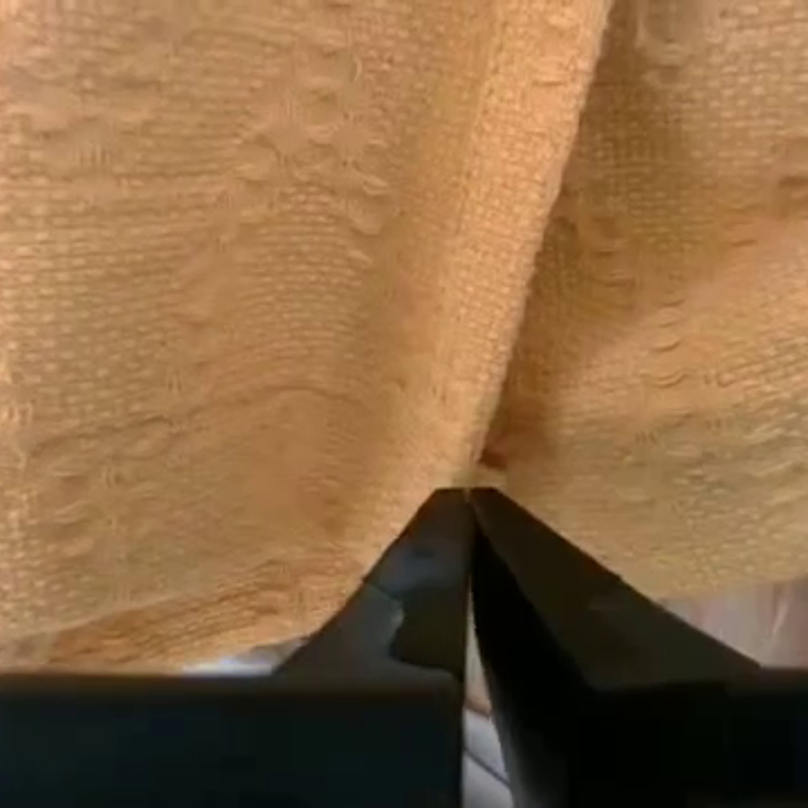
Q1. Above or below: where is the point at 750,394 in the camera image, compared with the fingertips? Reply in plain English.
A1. In the camera image, the point at 750,394 is above the fingertips.

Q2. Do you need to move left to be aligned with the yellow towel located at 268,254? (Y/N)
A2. Y

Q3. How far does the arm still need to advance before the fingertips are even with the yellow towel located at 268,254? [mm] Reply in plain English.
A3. The axial distance from the jaws to the yellow towel located at 268,254 is 13 mm.

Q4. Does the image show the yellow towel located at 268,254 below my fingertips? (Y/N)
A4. N.

